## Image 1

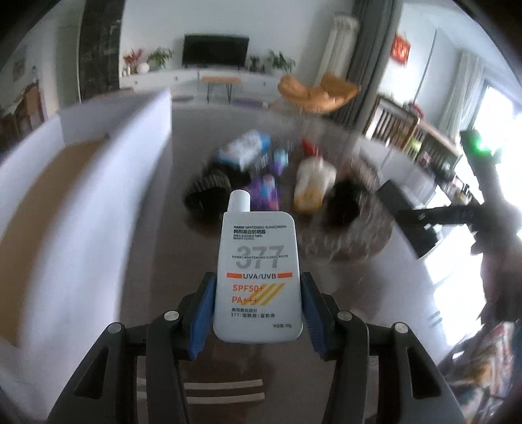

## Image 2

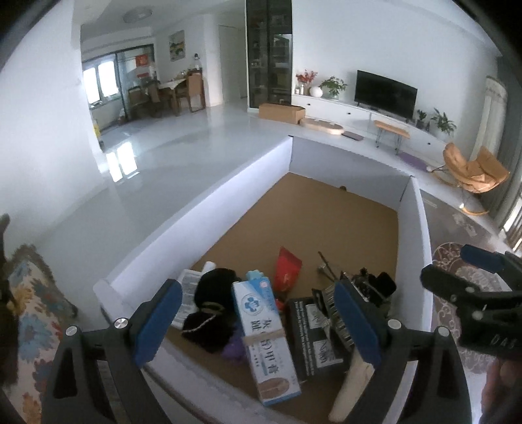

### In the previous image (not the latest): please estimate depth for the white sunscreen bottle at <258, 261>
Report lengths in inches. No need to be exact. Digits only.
4

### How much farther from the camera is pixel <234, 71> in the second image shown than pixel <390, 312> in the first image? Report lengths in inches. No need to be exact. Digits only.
113

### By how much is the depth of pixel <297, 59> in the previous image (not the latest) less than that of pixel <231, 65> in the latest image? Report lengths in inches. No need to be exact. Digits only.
33

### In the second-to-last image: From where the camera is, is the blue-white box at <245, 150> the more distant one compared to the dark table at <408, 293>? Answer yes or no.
yes

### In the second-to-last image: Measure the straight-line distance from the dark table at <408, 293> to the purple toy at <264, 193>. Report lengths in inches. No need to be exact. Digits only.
10

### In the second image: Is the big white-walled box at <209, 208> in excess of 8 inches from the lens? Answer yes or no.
yes

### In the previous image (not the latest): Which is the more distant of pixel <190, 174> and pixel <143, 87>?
pixel <143, 87>

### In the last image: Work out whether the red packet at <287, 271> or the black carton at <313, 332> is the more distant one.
red packet

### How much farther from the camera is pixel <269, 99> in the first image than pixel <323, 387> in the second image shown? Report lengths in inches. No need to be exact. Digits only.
91

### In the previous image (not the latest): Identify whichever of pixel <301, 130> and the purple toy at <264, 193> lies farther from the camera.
pixel <301, 130>

